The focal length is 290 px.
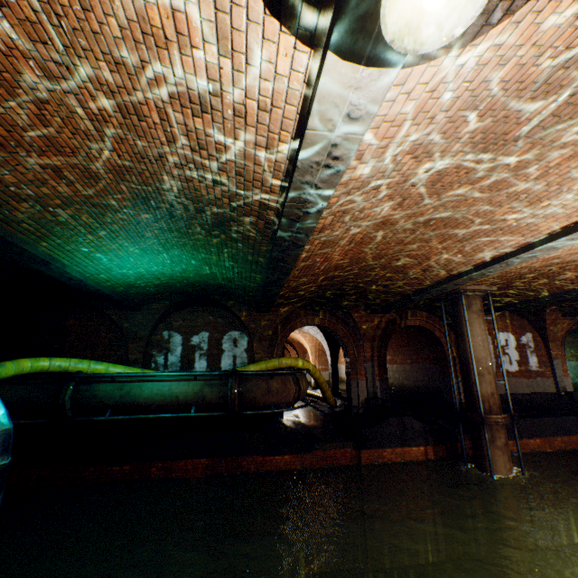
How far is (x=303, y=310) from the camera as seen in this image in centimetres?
1336

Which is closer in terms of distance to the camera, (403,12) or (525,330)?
(403,12)

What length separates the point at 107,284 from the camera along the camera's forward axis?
8.16 metres

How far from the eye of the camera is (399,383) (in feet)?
64.1

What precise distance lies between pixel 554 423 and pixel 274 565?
11823 millimetres

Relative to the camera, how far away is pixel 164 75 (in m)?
2.58

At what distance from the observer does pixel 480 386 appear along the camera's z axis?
9.53 m

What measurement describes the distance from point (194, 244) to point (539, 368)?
58.2 ft

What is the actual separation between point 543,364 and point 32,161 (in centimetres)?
2044

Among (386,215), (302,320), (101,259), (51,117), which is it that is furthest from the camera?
(302,320)

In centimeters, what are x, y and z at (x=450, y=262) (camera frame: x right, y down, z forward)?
(395, -65, 709)

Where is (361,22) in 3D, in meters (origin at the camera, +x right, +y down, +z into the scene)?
(0.46, -1.69, 1.83)

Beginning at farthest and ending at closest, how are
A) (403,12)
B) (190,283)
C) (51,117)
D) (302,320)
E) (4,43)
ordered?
(302,320) > (190,283) > (51,117) > (4,43) > (403,12)

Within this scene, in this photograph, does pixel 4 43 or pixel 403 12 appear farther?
pixel 4 43

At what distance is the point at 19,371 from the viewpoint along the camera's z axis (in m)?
7.37

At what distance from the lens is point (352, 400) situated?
1288 centimetres

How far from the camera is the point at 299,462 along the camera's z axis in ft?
32.2

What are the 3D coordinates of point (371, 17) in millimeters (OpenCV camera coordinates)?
(518, -1701, 1812)

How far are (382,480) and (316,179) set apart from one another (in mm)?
10818

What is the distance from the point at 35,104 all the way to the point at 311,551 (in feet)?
40.9

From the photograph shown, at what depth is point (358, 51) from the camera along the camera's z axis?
200 cm

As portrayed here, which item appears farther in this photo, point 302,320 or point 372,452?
point 302,320

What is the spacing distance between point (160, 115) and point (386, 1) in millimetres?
2517
